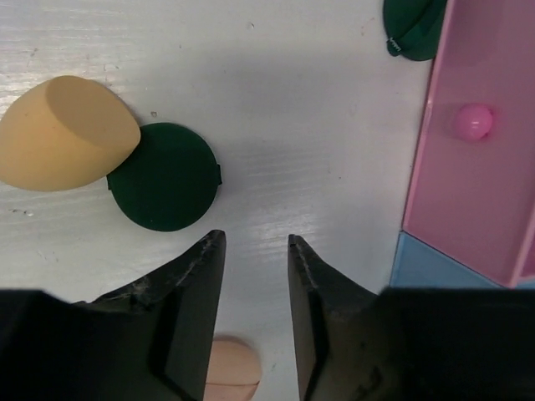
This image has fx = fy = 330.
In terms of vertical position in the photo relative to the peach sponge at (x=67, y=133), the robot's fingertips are further down.
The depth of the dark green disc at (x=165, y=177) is 6.3 inches.
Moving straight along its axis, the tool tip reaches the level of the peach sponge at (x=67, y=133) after 0.3 inches.
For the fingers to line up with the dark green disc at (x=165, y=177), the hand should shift 1.7 inches left.
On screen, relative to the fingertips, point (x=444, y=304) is lower.
